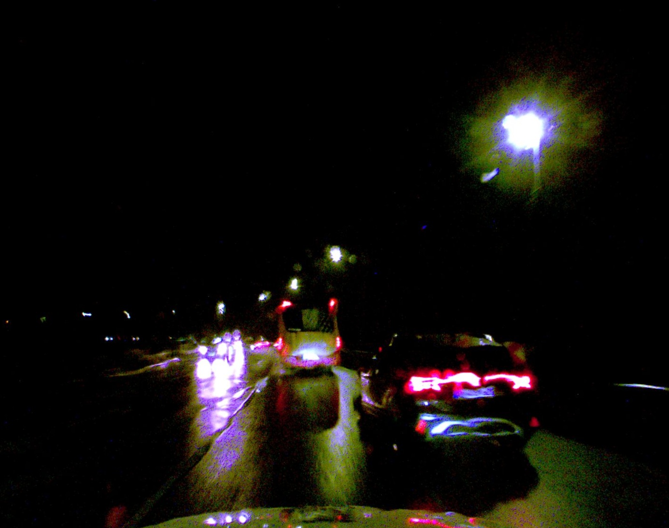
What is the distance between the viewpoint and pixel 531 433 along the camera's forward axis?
16.9 ft

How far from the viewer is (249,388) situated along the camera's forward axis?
13.5m

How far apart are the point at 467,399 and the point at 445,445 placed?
577mm

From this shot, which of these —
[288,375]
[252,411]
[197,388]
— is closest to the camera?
[252,411]

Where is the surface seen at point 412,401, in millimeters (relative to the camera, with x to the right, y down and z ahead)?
(855, 1484, 4993)

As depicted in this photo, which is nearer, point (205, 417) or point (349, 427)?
point (349, 427)

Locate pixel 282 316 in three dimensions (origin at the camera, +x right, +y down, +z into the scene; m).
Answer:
(-2.09, 2.06, 18.42)

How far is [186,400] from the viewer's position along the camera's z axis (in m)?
11.3

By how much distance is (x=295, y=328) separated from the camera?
60.4ft

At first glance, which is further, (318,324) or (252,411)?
(318,324)

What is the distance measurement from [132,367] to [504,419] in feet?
72.8

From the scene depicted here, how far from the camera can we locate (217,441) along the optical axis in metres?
6.54

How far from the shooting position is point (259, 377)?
17565 millimetres

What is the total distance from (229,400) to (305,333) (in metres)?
7.35

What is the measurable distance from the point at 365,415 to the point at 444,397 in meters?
3.06

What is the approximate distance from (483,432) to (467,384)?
54cm

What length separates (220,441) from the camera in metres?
6.55

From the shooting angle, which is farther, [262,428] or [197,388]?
[197,388]

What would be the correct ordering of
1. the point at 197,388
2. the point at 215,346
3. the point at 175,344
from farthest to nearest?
the point at 175,344 → the point at 215,346 → the point at 197,388

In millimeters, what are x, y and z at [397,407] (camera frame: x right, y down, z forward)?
(819, 1833, 5883)

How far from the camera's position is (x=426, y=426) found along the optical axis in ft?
16.5

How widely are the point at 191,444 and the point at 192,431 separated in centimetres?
108

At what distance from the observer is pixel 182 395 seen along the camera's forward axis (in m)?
12.2
